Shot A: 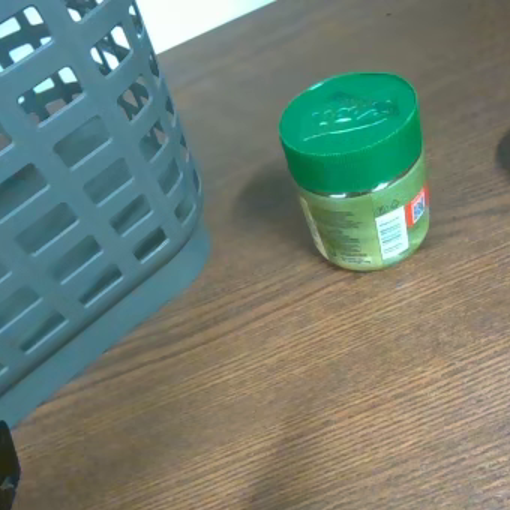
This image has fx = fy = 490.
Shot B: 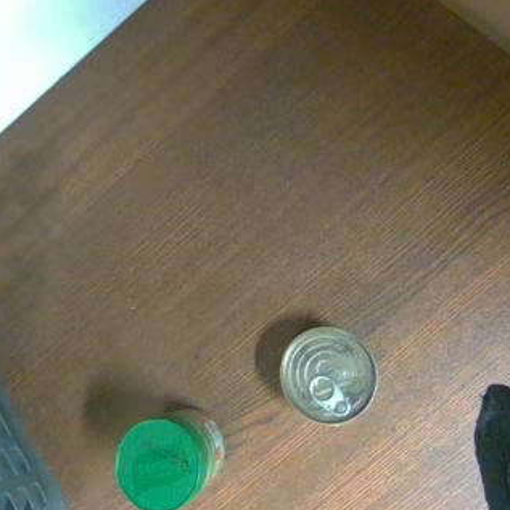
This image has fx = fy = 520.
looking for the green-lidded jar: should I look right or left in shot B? Left
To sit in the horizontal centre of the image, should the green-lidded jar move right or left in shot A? Left
